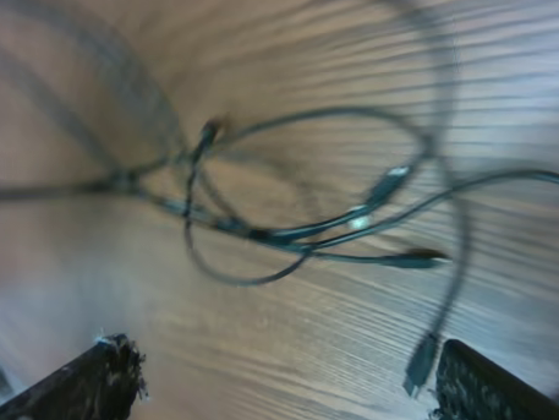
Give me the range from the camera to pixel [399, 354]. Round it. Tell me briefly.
Maybe 27 cm.
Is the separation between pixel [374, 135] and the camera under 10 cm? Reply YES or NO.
NO
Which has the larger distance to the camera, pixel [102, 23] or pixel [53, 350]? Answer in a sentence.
I think pixel [53, 350].
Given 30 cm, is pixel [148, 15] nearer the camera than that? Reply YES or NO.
NO
